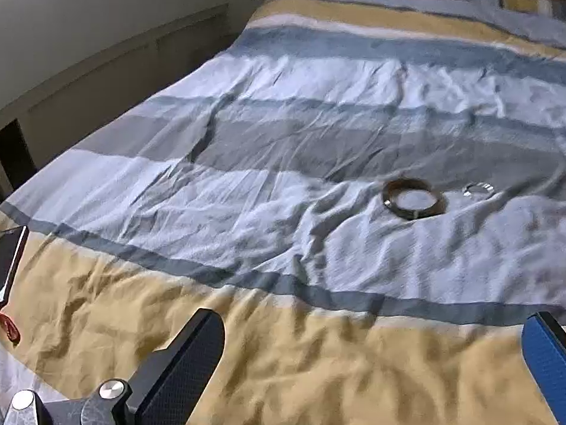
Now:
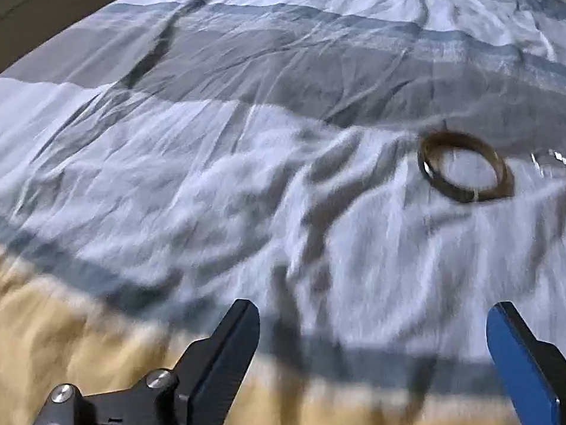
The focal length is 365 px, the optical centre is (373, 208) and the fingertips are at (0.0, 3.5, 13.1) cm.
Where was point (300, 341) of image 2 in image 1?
[307, 289]
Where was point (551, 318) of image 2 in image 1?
[462, 278]
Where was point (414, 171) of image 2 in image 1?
[379, 203]
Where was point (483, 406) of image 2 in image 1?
[411, 321]
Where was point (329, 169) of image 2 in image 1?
[326, 205]
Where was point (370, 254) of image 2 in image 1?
[349, 248]
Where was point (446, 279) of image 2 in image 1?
[392, 258]
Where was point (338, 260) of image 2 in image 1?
[331, 252]
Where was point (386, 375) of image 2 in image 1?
[355, 306]
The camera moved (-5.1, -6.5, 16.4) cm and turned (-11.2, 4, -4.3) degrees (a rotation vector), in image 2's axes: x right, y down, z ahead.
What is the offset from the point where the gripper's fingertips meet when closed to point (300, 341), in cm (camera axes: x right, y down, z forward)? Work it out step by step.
Same point in image 1: (307, 289)
Lens distortion: small
Corrected for the turn = (307, 289) rotated by (11.2, -4, 4.3) degrees = (279, 211)
Parallax in y = 211 - 341 = -130 px
Pixels from centre = 211 - 208 = 3 px
Depth = (focal length × move down - pixels from centre × move ahead) / parallax = (365 × (-6.5) - 3 × 16.4) / (-130) = (-2372.5 - 49.2) / (-130) = -2421.7 / (-130) = 18.6 cm
Right of the camera ≈ -4.0 cm
Down from the camera ≈ 7.2 cm
Offset = (right, down, depth) - fingertips = (-4.0, 7.2, 18.6) - (0.0, 3.5, 13.1) = (-4.0, 3.7, 5.5) cm
Between the fingers? no
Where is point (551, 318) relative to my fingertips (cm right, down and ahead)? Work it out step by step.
Same point in image 1: (462, 278)
Lens distortion: too large to triangulate
Estimated depth ≈ 20.2 cm
Right of the camera ≈ 11.2 cm
Down from the camera ≈ 6.9 cm
Offset = (right, down, depth) - fingertips = (11.2, 6.9, 20.2) - (0.0, 3.5, 13.1) = (11.2, 3.4, 7.1) cm
Between the fingers? no
